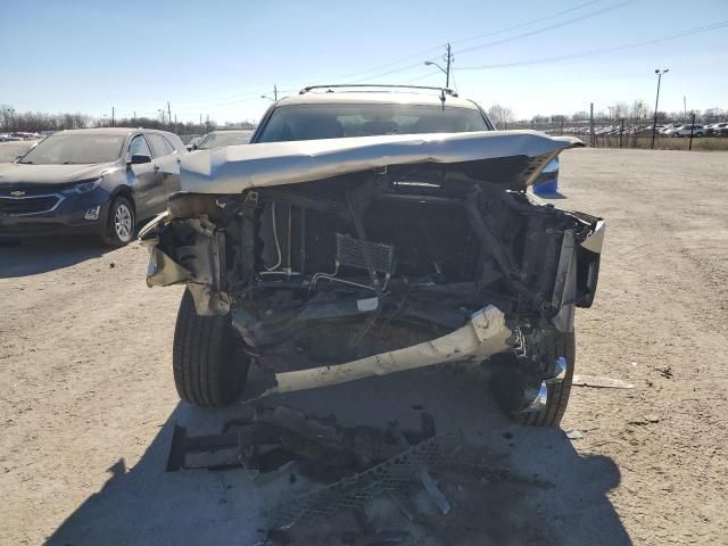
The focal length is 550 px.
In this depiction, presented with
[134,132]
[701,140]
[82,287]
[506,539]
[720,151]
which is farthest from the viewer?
[701,140]

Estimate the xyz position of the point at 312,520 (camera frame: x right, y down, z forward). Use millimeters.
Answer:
(-228, 1092, 2414)

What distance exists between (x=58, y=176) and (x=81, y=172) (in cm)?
28

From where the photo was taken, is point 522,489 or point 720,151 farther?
point 720,151

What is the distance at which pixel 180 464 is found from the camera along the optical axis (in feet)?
9.22

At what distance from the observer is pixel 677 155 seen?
25766mm

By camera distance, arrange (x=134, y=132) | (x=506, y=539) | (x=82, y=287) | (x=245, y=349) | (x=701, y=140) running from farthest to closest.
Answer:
(x=701, y=140) → (x=134, y=132) → (x=82, y=287) → (x=245, y=349) → (x=506, y=539)

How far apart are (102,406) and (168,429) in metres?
0.53

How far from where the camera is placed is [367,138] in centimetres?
265

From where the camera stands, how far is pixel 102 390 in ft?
11.7

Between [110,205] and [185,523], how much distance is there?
19.8 ft

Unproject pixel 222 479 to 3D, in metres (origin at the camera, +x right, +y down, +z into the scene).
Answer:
(-0.71, 1.03, 2.73)

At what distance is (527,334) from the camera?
8.51ft

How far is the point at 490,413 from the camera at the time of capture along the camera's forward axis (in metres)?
3.37

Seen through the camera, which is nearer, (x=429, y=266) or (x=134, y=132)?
(x=429, y=266)

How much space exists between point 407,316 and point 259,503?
1.11 m

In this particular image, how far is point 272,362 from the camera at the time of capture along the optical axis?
257 centimetres

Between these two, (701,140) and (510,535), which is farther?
(701,140)

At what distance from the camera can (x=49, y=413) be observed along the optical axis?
3.29 meters

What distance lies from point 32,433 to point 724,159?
2546cm

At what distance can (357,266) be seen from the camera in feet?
9.11

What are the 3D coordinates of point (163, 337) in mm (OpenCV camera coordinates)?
(-1618, 518, 4410)

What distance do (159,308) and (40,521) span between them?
279cm
